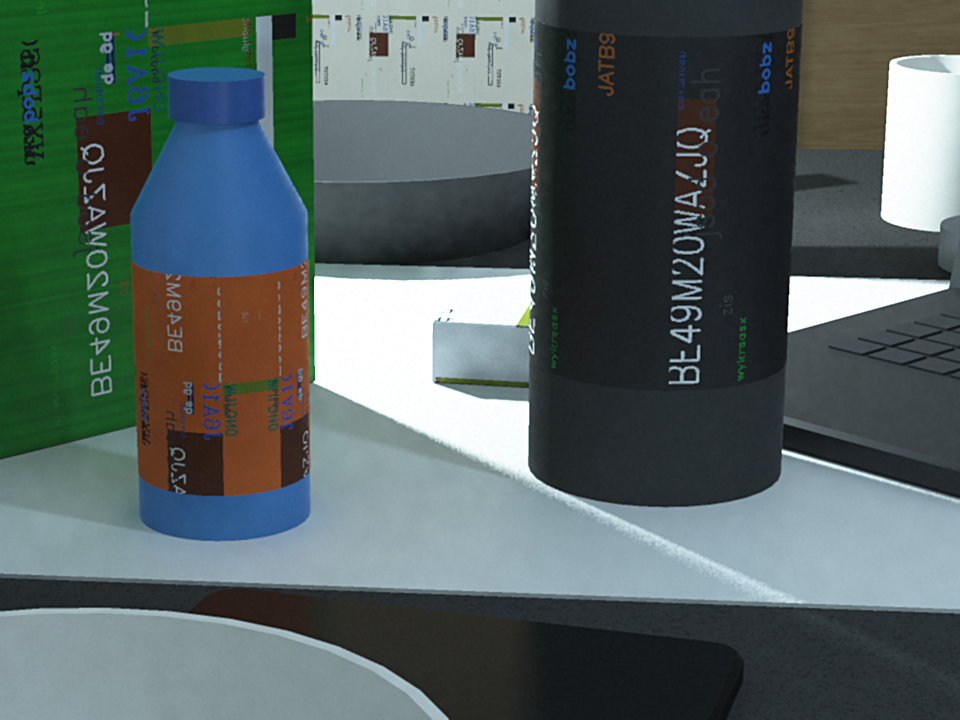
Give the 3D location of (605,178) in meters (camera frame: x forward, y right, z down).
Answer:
(0.740, 0.040, -0.058)

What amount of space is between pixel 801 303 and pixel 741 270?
290 mm

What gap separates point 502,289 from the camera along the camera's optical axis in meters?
0.95

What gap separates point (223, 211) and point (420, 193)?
0.38 m

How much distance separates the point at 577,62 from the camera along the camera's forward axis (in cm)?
73.8

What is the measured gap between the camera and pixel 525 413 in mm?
866

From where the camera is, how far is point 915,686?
627 millimetres

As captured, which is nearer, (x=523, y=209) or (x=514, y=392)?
(x=514, y=392)

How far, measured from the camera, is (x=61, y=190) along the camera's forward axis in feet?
2.63

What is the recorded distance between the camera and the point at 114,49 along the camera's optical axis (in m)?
0.81

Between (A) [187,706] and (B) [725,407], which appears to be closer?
(A) [187,706]

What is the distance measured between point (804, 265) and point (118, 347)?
402 mm

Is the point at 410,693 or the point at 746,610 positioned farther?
the point at 746,610

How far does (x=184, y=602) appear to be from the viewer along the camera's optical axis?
682mm

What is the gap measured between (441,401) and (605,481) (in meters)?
0.13

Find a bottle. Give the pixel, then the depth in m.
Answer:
[221,321], 0.710 m

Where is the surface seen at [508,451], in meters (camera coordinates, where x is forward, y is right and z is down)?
(0.821, 0.010, 0.032)

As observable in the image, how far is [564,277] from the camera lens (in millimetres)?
759
